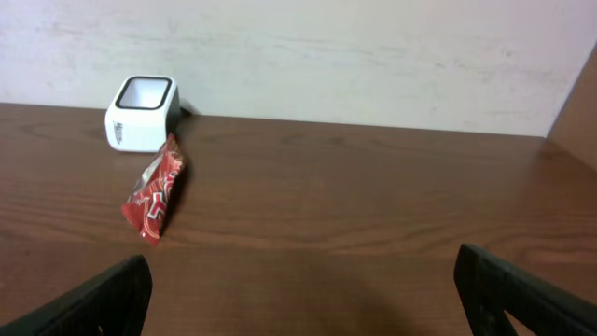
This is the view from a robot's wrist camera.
<question>is the camera less than 20 cm away from pixel (329, 203)
Return a boolean.</question>
<answer>False</answer>
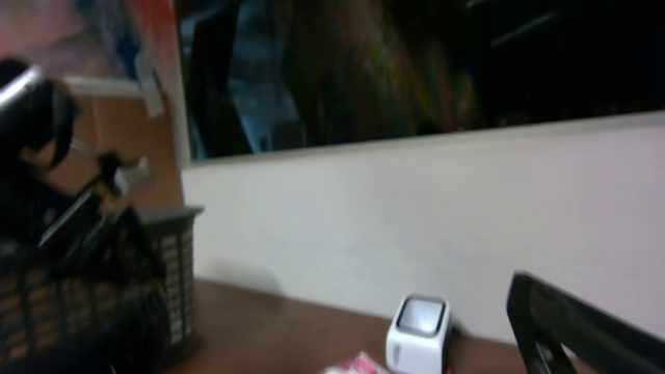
<question>is the camera less than 40 cm away from pixel (541, 184)
Return a boolean.</question>
<answer>False</answer>
